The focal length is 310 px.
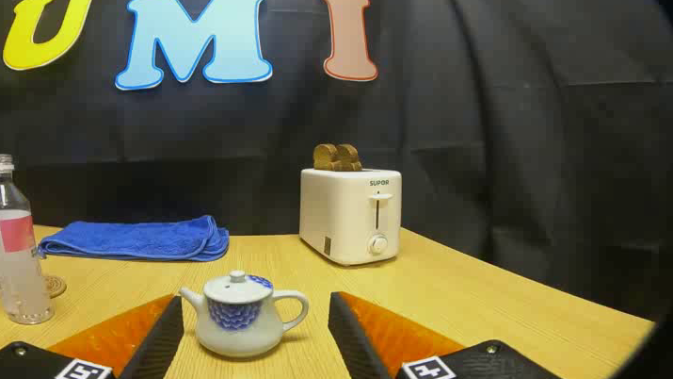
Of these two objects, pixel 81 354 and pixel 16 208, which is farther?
pixel 16 208

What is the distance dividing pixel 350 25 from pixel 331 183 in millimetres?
511

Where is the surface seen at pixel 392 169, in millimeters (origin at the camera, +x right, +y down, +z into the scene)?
(144, -55, 748)

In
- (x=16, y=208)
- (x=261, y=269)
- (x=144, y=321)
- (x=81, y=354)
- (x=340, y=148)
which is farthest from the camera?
(x=340, y=148)

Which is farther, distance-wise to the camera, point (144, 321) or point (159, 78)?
point (159, 78)

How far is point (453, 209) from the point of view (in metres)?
0.725

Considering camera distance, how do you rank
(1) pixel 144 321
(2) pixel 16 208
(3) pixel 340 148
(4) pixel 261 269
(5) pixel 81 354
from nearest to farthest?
(5) pixel 81 354
(1) pixel 144 321
(2) pixel 16 208
(4) pixel 261 269
(3) pixel 340 148

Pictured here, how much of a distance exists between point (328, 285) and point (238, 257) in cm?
18.1

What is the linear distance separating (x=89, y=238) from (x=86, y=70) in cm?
44.0

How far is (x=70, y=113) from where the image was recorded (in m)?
0.450

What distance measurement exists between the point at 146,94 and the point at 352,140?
1.598 feet

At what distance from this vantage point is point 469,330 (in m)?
0.261

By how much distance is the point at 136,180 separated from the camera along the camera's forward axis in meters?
0.535

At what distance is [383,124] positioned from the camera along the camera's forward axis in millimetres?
732

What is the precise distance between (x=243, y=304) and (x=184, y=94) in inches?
21.24

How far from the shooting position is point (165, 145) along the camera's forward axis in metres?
0.548

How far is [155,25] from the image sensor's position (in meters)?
0.503

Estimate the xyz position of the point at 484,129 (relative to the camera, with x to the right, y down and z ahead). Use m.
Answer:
(0.384, -0.157, 0.686)

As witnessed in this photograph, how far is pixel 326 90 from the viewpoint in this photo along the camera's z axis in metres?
0.671

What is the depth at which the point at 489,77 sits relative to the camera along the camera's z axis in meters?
0.656

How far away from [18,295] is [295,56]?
713mm

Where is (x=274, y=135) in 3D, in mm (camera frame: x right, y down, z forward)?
(-132, -134, 632)

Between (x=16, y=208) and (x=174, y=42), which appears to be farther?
(x=174, y=42)
